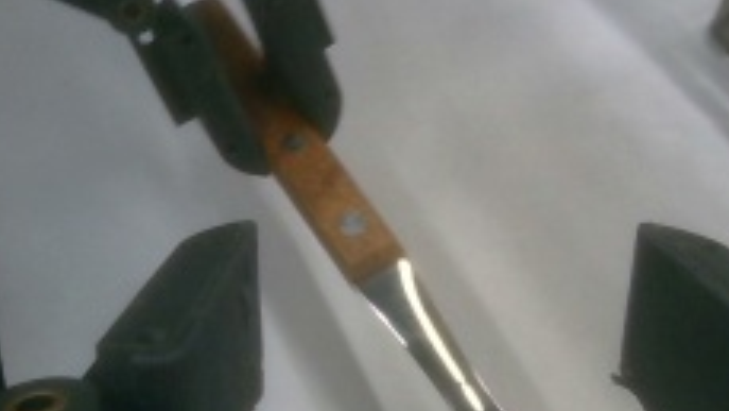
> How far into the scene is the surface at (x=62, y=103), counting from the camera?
22.7 cm.
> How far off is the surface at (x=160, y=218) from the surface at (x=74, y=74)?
6.8 cm.
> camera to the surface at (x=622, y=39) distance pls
23.5 cm.
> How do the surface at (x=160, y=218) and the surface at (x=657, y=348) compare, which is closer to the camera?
The surface at (x=657, y=348).
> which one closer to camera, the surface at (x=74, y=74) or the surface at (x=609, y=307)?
The surface at (x=609, y=307).
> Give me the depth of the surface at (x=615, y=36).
23.7 cm.
